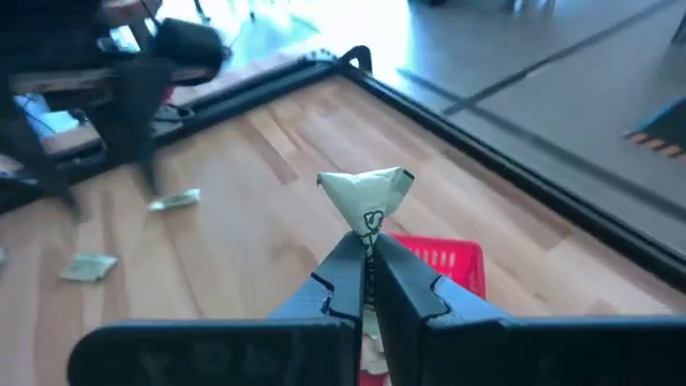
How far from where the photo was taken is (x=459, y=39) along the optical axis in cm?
263.8

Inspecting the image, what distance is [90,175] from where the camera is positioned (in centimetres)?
50.2

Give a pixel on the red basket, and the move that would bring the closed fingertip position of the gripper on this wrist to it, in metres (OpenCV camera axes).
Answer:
(445, 263), offset (0.077, 0.042, 0.183)

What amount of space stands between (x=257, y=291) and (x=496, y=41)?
9.092ft

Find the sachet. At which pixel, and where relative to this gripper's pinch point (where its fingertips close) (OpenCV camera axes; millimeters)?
(369,198), offset (-3, -16, -9)

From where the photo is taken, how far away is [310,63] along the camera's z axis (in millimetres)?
645

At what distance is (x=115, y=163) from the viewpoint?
51.1 centimetres

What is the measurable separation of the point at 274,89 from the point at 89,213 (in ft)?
1.077

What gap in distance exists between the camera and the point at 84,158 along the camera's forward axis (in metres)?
0.517

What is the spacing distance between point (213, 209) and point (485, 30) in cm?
287.4

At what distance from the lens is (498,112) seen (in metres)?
1.898

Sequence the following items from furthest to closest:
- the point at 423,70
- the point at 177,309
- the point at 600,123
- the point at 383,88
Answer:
the point at 423,70 > the point at 600,123 > the point at 383,88 > the point at 177,309

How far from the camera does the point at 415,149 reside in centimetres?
45.6

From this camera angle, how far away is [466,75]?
2.243 metres

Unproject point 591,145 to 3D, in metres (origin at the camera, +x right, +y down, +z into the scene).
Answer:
(1.164, -0.212, 1.609)

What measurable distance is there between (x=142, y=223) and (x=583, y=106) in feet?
6.993

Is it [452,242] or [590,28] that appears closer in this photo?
[452,242]

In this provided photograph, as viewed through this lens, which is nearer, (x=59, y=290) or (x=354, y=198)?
(x=354, y=198)

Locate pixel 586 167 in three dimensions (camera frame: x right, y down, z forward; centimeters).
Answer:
(107.6, -10.1, 151.4)
